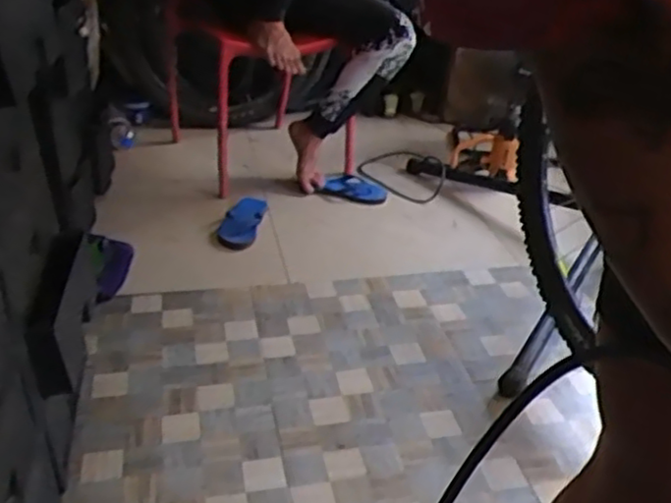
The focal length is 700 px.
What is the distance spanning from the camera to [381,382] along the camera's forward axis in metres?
1.40

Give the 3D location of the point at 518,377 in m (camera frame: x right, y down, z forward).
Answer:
(0.372, 0.257, 1.421)

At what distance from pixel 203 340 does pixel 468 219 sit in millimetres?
1007

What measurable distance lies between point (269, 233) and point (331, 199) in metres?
0.30

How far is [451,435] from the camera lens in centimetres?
127.3

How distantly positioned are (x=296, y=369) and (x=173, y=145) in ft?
3.85

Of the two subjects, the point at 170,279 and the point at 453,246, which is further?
the point at 453,246

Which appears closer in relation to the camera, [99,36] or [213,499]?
[213,499]

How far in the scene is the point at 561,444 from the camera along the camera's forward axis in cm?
127.6

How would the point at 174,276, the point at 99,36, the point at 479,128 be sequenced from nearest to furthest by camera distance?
the point at 174,276
the point at 99,36
the point at 479,128

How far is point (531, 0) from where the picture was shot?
0.31m

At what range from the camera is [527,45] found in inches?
13.14

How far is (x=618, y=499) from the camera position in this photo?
0.52 m

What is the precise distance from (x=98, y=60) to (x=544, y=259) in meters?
1.55

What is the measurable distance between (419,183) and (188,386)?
1.22 m

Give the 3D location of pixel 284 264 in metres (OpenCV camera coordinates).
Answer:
(-0.132, 0.034, 1.802)

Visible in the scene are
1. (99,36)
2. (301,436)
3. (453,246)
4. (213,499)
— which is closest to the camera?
(213,499)

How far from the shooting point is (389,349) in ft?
4.96

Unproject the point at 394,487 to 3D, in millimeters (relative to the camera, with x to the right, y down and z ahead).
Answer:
(98, 394, 1165)

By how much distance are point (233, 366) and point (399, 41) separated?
112.6 cm

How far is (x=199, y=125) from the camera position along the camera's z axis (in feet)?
8.42

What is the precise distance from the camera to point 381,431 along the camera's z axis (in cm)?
127.2

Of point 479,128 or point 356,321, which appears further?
point 479,128
